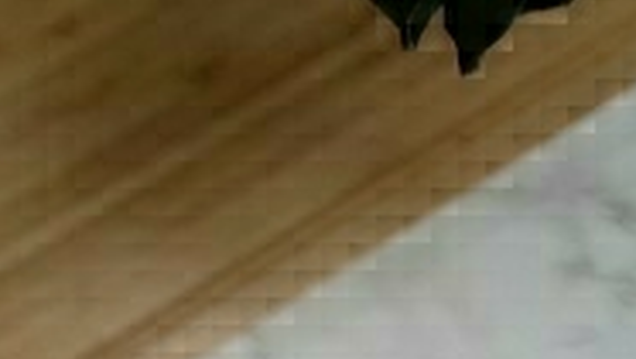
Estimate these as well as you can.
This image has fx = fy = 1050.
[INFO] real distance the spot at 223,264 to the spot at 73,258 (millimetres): 59
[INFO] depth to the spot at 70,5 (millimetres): 418
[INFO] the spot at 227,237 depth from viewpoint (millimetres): 414
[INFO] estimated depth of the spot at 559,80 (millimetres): 428
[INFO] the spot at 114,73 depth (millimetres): 416
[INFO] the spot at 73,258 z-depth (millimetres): 407
